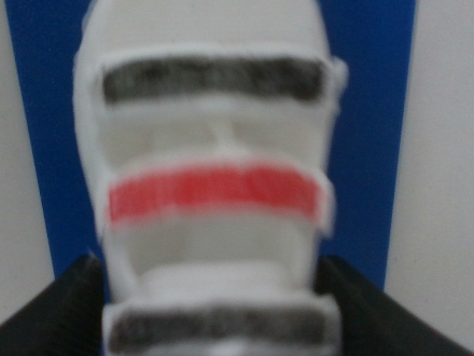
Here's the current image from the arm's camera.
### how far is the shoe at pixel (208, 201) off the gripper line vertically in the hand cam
Up 3.6 centimeters

